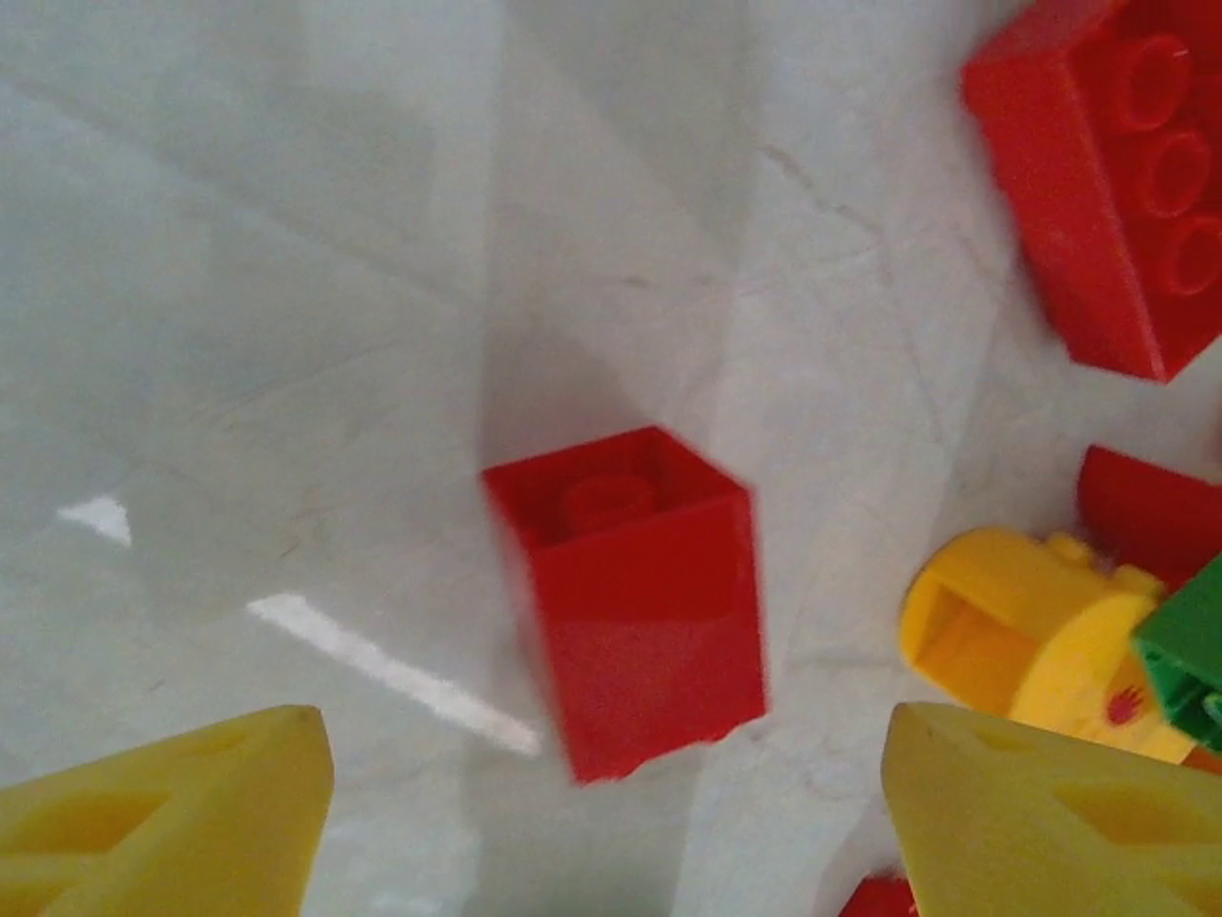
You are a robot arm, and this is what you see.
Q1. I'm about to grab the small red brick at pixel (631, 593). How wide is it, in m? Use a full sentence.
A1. The true width of the small red brick at pixel (631, 593) is 0.031 meters.

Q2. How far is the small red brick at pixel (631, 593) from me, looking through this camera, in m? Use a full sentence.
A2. The small red brick at pixel (631, 593) appears at a camera distance of 0.098 meters.

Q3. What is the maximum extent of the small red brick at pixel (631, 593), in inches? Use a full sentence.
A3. The longest measurement of the small red brick at pixel (631, 593) is around 1.9 inches.

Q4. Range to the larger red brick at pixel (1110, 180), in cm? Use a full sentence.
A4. The estimated depth of the larger red brick at pixel (1110, 180) from the camera is 11.5 centimeters.

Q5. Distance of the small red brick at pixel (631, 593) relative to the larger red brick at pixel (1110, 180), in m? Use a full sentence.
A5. The real-world distance between the larger red brick at pixel (1110, 180) and the small red brick at pixel (631, 593) is approximately 0.098 meters.

